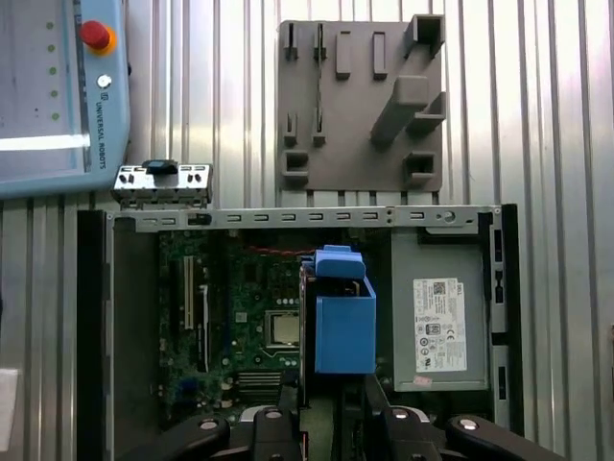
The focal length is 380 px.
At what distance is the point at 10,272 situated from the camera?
47.5 centimetres

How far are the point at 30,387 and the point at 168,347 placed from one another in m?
0.19

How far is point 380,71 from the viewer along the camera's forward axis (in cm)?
46.8

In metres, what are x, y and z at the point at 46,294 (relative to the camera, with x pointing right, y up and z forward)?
(-0.330, -0.074, 0.474)

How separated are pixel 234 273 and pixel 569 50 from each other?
51.8 cm

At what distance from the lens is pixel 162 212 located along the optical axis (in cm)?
30.5

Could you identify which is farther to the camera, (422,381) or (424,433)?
(422,381)

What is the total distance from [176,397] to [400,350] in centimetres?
28.5

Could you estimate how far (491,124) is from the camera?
48.6cm

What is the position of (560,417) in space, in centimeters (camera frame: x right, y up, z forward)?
(32.0, -22.9, 47.3)

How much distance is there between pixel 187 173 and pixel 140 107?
0.20 metres

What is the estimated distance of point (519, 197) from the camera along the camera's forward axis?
1.579 feet

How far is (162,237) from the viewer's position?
459 millimetres

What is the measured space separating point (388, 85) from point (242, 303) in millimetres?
325

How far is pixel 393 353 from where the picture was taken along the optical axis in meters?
0.32

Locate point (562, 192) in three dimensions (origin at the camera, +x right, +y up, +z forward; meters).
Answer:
(0.328, 0.055, 0.482)

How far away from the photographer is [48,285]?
47.5 centimetres

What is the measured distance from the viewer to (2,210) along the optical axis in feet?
1.57

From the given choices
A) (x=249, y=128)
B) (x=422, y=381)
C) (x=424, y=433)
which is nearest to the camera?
(x=424, y=433)

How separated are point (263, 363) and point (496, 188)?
0.36 m

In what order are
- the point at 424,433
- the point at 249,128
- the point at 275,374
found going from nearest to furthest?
the point at 424,433 < the point at 275,374 < the point at 249,128

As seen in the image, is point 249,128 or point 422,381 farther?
point 249,128

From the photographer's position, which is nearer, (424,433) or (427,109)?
(424,433)
